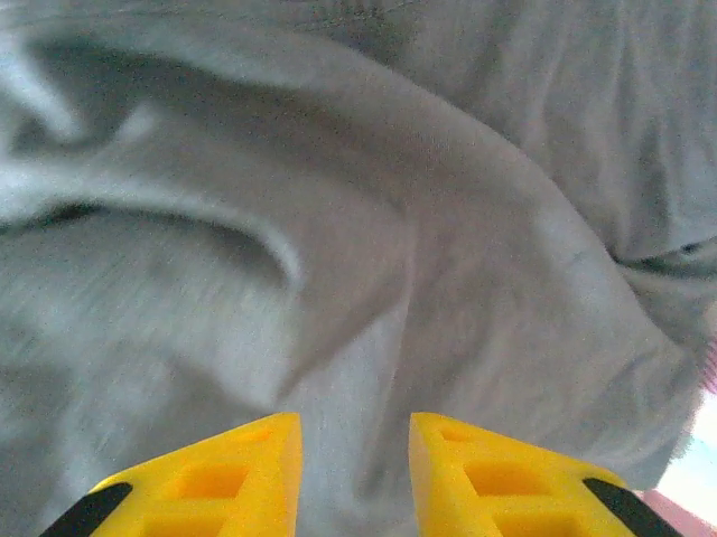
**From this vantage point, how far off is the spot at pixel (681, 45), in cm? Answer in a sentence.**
Measured from the camera, the spot at pixel (681, 45) is 21.5 centimeters away.

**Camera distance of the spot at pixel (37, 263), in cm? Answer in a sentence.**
Seen from the camera, the spot at pixel (37, 263) lies at a depth of 10.6 centimeters.

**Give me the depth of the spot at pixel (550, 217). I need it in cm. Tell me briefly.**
The spot at pixel (550, 217) sits 18.5 centimeters from the camera.

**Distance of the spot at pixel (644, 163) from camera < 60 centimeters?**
yes

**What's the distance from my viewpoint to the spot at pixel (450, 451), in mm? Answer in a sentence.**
From the viewpoint of this photo, the spot at pixel (450, 451) is 72 millimeters away.

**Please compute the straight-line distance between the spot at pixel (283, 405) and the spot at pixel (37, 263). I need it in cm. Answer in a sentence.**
As the crow flies, the spot at pixel (283, 405) to the spot at pixel (37, 263) is 8.1 centimeters.

